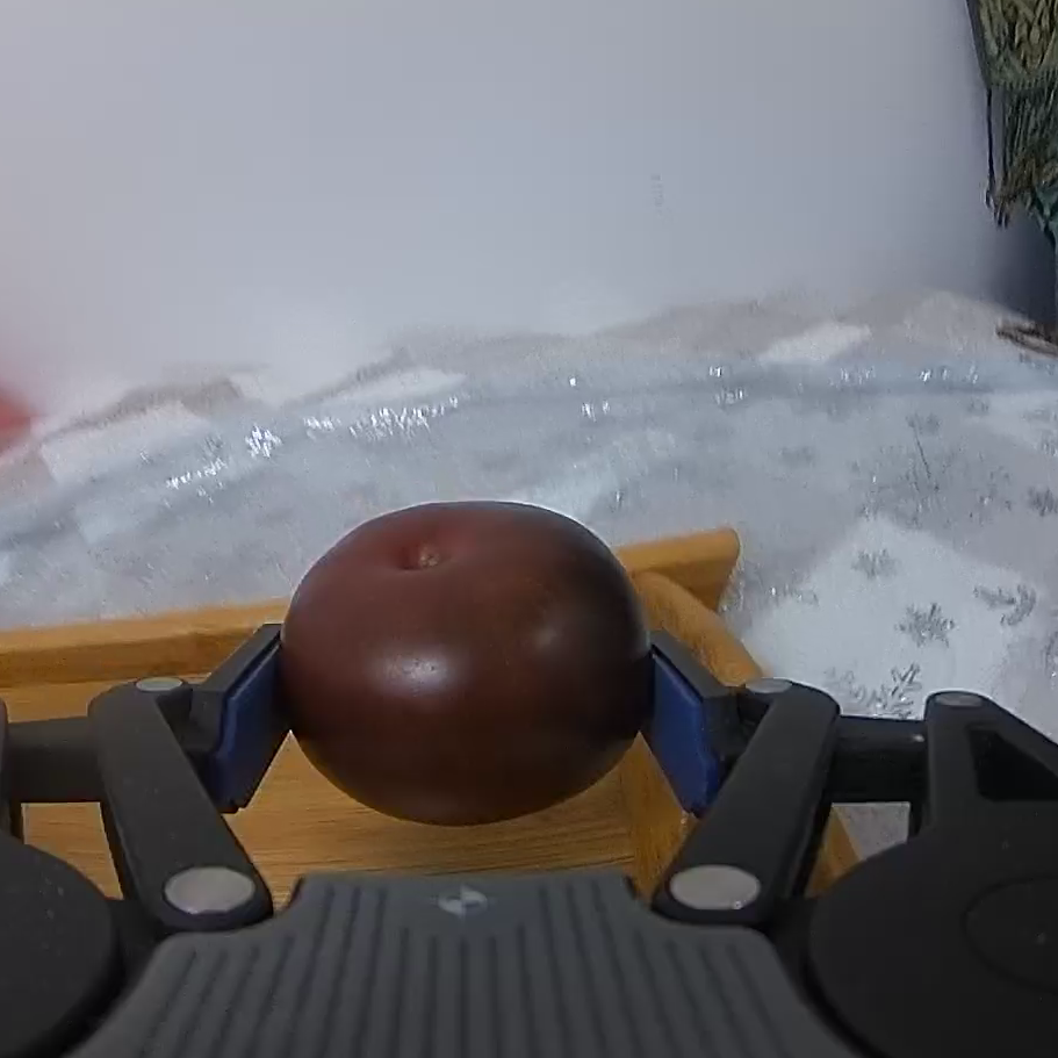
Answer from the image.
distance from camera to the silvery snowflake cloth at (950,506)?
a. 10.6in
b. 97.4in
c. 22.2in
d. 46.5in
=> a
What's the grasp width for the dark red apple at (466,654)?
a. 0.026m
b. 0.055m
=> b
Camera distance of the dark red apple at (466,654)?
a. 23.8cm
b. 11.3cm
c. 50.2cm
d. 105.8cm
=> b
